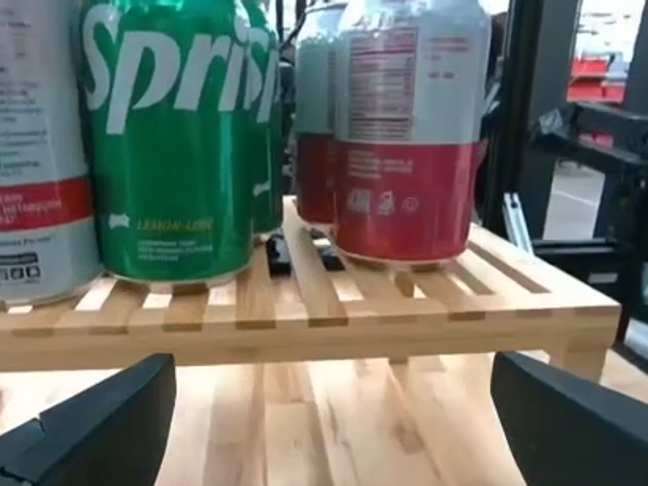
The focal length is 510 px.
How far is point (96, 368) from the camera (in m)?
0.194
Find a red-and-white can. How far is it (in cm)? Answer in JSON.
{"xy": [412, 44], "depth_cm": 20.2}
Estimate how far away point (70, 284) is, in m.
0.206
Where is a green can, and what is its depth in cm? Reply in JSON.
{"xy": [164, 46], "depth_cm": 17.6}
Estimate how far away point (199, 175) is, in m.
0.195
